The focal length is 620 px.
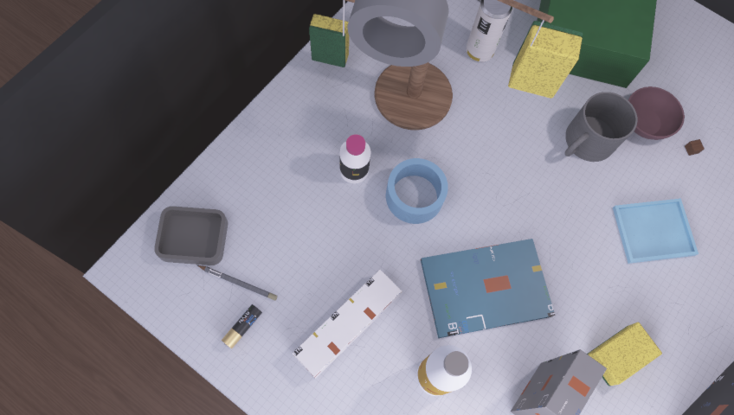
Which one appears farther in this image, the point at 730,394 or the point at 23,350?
the point at 23,350

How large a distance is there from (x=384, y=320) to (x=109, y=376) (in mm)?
874

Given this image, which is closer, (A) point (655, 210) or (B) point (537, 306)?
(B) point (537, 306)

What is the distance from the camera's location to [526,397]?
888mm

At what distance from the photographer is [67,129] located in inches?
36.11

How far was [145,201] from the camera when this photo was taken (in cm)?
125.2

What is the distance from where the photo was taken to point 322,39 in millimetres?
1011

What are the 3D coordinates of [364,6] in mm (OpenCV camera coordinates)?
(-2, -225, 692)

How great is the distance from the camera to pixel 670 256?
1.009 metres

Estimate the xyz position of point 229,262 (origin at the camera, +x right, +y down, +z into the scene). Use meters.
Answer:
(-0.218, 0.087, 0.984)

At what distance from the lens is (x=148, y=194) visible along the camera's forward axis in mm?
1243

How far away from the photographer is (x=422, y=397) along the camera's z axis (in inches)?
36.45

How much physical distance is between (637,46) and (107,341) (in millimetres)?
1341

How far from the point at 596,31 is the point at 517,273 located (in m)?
0.441

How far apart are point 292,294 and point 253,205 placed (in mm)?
164

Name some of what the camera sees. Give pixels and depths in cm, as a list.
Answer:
- book (486, 288): 97.5 cm
- bottle (355, 159): 96.4 cm
- box (347, 323): 92.2 cm
- tray (191, 235): 99.3 cm

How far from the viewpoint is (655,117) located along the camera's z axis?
3.626ft

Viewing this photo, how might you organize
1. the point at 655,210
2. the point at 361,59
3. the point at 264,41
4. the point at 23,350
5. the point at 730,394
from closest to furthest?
the point at 730,394, the point at 655,210, the point at 361,59, the point at 264,41, the point at 23,350
